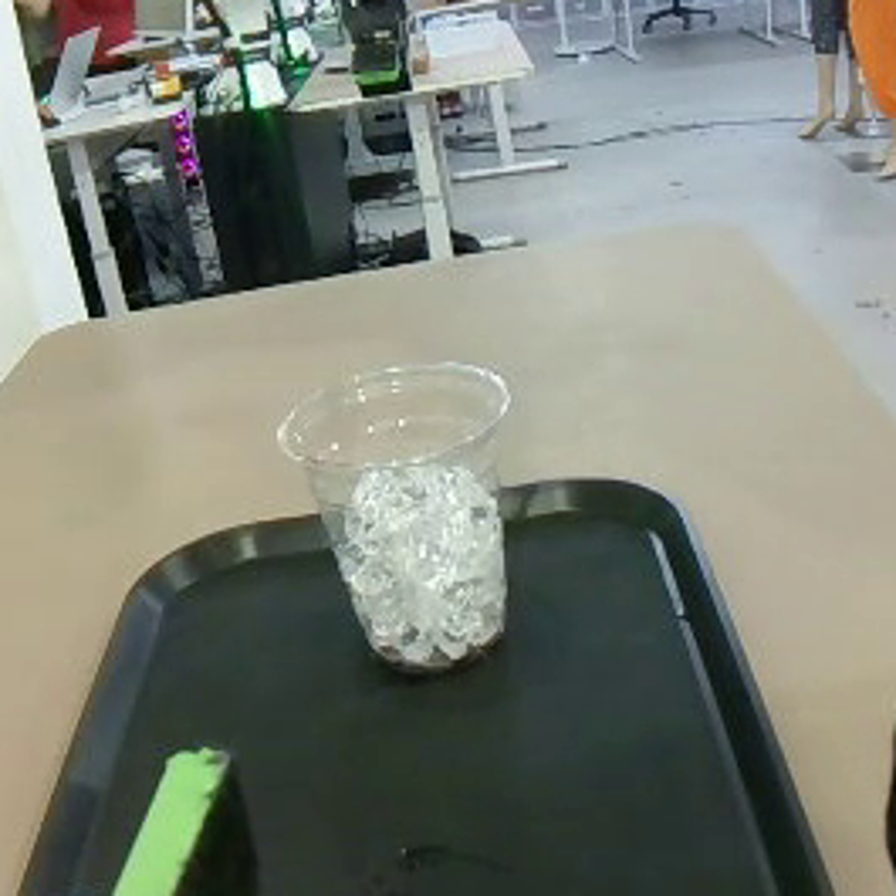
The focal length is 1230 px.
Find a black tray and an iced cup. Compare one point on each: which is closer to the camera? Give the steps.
Black tray: pixel (546, 884), depth: about 35.5 cm
Iced cup: pixel (393, 444), depth: about 47.1 cm
Comparison: 35.5 < 47.1
Closer to the camera: black tray
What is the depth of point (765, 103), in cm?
537.6
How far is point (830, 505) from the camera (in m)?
0.529
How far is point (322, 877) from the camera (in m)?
0.376
